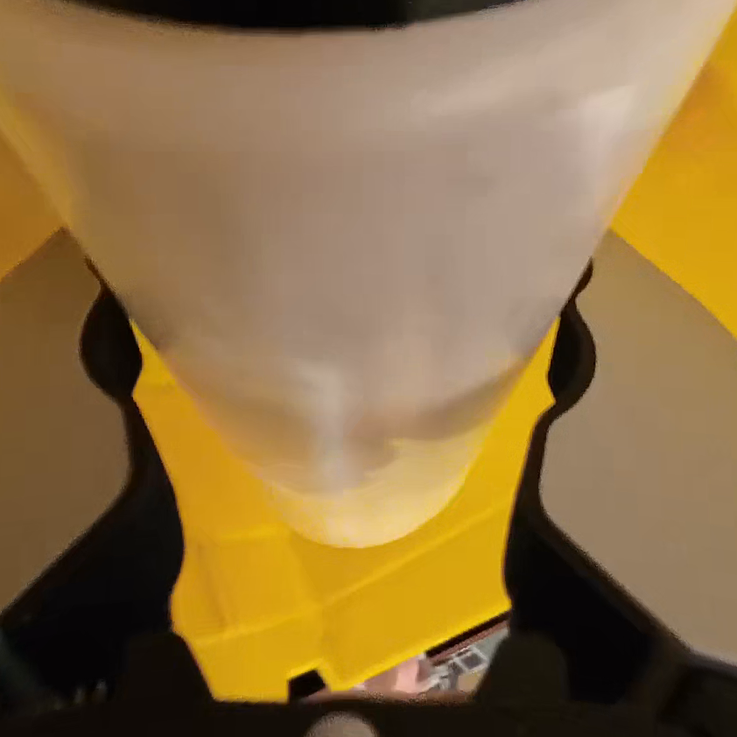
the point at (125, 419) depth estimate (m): 0.08
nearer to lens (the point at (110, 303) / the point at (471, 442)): point at (110, 303)
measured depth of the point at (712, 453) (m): 0.08
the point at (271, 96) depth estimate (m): 0.04
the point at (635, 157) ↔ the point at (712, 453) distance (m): 0.04
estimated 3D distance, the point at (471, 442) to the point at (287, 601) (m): 0.13
